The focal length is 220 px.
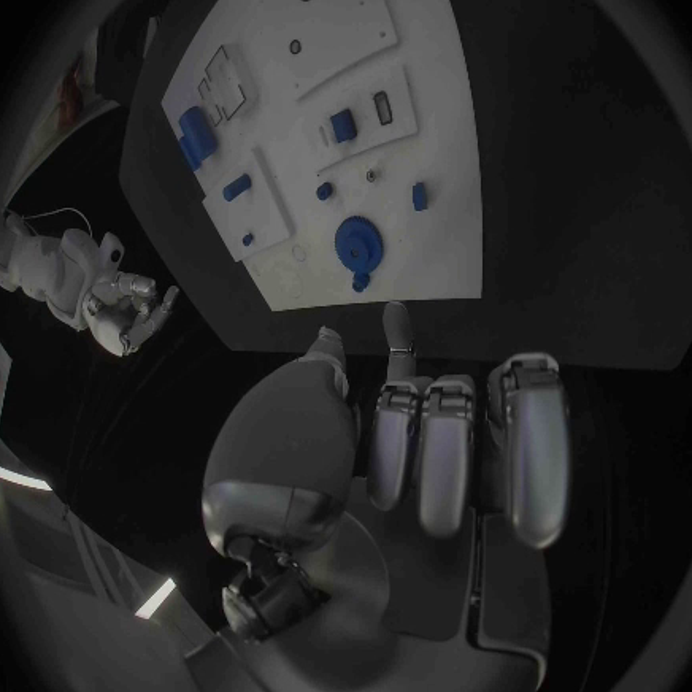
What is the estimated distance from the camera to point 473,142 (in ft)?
0.442

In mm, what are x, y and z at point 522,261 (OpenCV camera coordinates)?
(189, -76, 176)

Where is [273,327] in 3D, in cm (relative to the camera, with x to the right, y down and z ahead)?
(-16.2, -3.3, 47.1)

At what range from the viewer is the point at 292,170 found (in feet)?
0.725

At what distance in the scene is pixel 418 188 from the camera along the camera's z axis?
17.3cm

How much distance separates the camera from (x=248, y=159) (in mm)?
215

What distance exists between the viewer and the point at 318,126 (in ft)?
0.564

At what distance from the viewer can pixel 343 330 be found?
38.1 cm

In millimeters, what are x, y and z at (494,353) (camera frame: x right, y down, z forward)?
(216, 7, 268)

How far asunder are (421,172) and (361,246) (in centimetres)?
9.2

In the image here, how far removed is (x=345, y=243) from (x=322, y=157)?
81 mm

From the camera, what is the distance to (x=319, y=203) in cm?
23.9

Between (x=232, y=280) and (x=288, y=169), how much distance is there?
0.268m

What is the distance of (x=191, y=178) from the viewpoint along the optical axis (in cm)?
28.2

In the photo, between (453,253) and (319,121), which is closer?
(319,121)

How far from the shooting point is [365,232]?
228mm

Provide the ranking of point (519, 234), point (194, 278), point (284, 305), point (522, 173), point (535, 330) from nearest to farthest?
1. point (522, 173)
2. point (519, 234)
3. point (535, 330)
4. point (284, 305)
5. point (194, 278)

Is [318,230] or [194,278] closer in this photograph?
[318,230]

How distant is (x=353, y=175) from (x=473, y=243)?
140 mm

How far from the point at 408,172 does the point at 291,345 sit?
1.262 feet

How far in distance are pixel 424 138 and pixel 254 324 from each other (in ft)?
1.529

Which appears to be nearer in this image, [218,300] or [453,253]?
[453,253]

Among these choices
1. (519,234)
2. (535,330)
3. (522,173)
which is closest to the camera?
(522,173)
